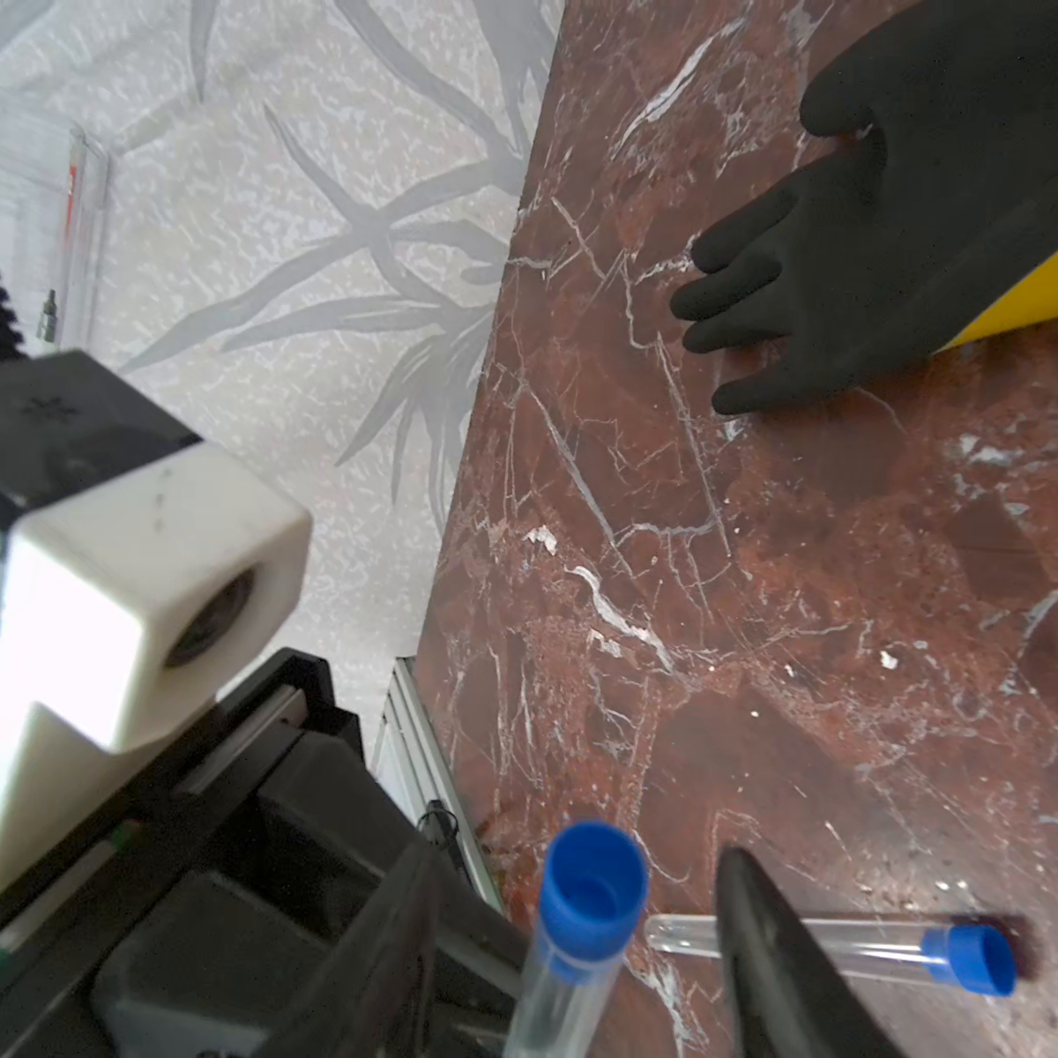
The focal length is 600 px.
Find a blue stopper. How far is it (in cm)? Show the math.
Position in the image: (593, 894)
Endpoints: (541, 885), (645, 898)
Span in the image = √((645 - 541)² + (898 - 885)²) = 105 px
True span ≈ 1.5 cm
Depth = focal length × true span / span in the image = 600 × 1.5 / 105 = 8.6 cm
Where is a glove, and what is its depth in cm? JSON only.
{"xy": [1005, 104], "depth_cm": 18.0}
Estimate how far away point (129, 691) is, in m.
0.074
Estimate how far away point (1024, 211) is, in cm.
16.6
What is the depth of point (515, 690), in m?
0.448
